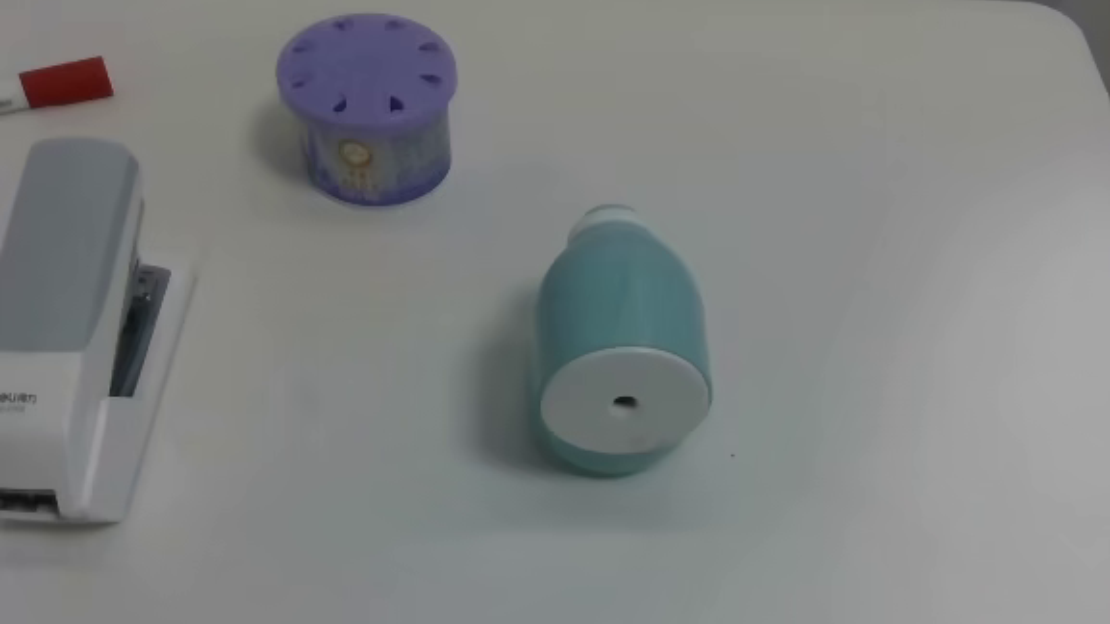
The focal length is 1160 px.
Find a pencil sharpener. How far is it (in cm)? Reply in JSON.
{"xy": [620, 347], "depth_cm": 37.1}
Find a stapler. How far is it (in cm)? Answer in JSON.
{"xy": [75, 328], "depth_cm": 39.0}
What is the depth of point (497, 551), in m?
0.422
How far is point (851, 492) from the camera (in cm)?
44.9
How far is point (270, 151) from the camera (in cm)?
54.5
